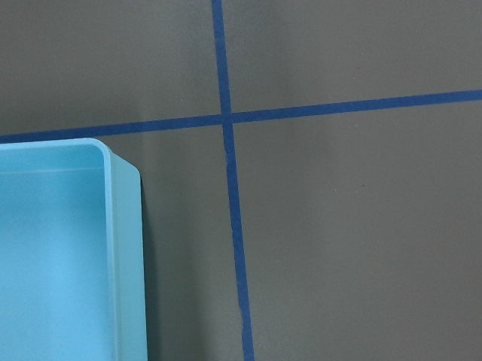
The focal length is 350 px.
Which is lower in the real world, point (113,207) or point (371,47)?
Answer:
Point (371,47).
